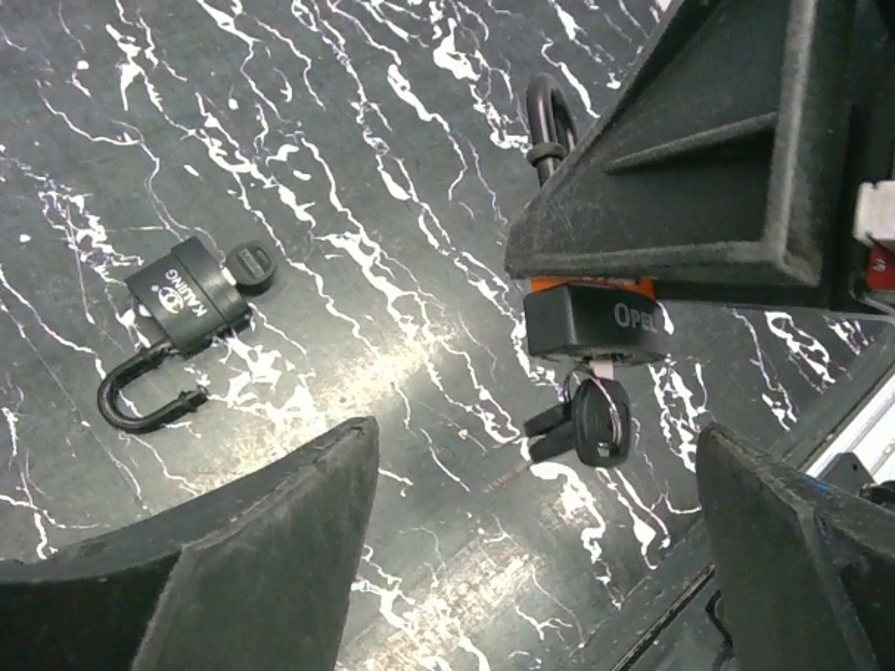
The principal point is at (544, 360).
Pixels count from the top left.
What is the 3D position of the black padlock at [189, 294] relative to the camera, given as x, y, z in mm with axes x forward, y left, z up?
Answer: [375, 210, 39]
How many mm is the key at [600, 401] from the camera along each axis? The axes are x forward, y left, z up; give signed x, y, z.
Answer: [165, -15, -11]
